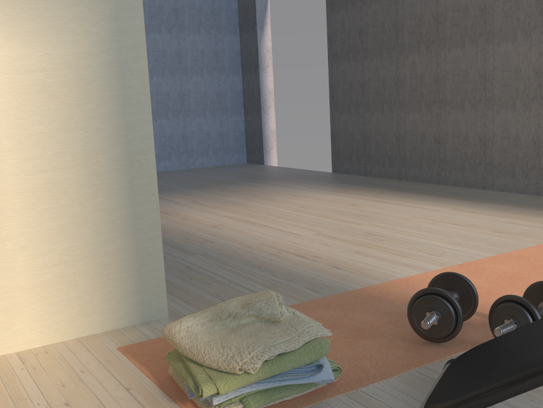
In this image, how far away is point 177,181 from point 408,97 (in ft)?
8.29

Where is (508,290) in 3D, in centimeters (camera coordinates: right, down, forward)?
(92, 33, 247)

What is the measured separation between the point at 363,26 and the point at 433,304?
4666 millimetres

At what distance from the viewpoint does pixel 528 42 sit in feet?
15.1

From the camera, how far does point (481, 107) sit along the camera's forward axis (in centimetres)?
503

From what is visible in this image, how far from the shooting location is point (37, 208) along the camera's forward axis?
2114 mm

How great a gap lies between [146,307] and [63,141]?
65cm

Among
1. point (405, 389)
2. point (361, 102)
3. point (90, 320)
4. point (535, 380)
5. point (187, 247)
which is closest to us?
point (535, 380)

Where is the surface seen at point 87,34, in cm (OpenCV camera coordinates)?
(-60, -55, 214)

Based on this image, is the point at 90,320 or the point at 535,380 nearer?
the point at 535,380

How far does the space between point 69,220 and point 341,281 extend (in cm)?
115

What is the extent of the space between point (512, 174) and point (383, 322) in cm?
310

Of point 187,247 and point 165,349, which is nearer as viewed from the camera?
point 165,349

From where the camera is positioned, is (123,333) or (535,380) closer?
(535,380)

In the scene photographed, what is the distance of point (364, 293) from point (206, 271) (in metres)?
0.82

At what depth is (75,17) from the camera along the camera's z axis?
211cm

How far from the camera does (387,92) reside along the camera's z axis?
5.95 m

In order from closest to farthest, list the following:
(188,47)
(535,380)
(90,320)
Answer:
(535,380), (90,320), (188,47)

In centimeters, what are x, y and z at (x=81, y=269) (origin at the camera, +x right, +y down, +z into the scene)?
(-64, 22, 221)

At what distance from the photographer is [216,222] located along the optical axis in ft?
14.0

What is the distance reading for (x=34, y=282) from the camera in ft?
7.00

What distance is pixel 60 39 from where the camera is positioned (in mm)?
2096

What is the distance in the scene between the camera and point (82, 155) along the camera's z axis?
85.5 inches
